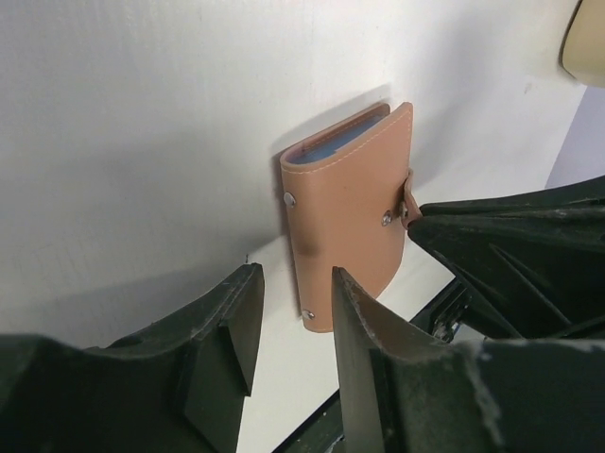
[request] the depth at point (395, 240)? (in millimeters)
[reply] 217 millimeters
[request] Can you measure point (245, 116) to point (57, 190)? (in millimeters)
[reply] 61 millimeters
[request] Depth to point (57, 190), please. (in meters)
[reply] 0.094 meters
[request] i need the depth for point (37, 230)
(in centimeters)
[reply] 9.4 centimeters
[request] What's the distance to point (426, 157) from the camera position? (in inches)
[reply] 9.5 inches
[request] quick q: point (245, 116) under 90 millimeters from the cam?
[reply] No
